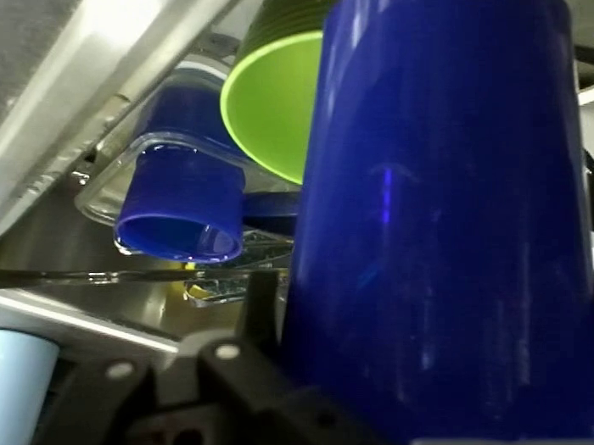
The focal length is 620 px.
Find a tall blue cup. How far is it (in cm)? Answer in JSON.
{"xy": [441, 336], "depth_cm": 11.9}
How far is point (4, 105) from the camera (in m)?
0.24
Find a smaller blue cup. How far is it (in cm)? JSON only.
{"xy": [182, 213], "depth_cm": 35.3}
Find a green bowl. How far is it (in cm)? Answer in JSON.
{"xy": [268, 91], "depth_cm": 31.2}
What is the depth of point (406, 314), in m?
0.12
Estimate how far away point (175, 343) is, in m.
0.55
